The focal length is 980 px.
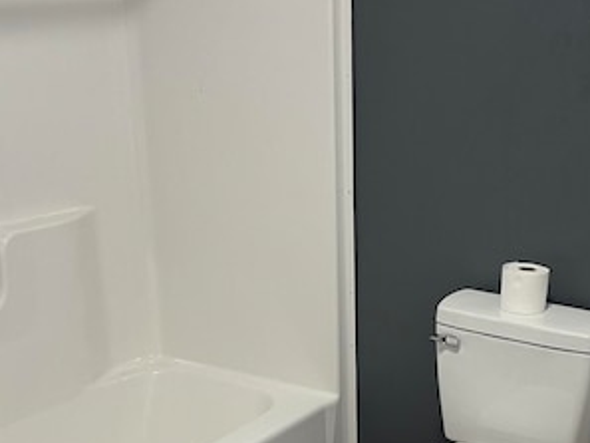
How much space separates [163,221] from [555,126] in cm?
122

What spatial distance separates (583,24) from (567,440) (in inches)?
35.3

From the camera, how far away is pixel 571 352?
206 cm

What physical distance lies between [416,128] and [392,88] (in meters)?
0.11

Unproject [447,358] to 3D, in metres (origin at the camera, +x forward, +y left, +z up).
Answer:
(2.25, -0.36, -0.32)

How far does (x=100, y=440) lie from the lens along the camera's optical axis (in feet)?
9.14

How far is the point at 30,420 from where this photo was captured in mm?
2657

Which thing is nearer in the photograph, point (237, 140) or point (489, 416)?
point (489, 416)

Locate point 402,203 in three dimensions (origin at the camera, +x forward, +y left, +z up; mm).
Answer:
(2458, -269, 44)

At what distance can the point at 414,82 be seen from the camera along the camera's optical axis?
7.78 feet

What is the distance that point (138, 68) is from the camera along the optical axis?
2.84m

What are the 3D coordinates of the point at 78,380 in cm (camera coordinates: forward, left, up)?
(280, 61, -45)

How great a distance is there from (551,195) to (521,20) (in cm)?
39

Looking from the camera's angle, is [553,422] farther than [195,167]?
No

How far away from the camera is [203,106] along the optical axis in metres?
2.73

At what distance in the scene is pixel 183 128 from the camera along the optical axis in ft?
9.13

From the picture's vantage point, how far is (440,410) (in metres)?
2.51

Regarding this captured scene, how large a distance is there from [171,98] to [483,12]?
0.95m

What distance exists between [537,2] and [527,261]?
581 mm

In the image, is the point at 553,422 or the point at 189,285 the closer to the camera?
the point at 553,422

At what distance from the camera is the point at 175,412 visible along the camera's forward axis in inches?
113
